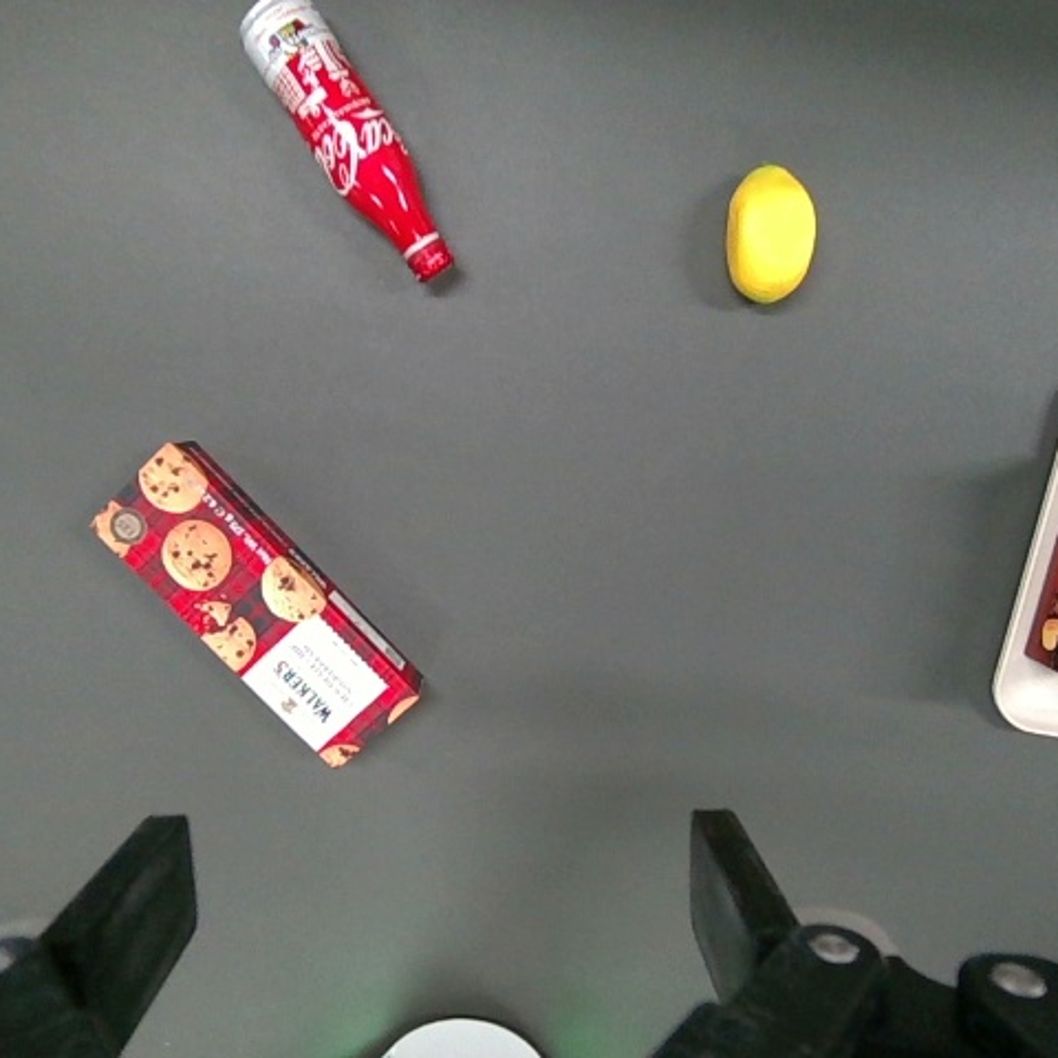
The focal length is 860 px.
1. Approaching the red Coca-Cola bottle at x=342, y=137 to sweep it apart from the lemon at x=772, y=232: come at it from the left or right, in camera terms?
right
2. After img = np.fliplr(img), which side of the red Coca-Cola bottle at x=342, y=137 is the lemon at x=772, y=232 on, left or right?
left
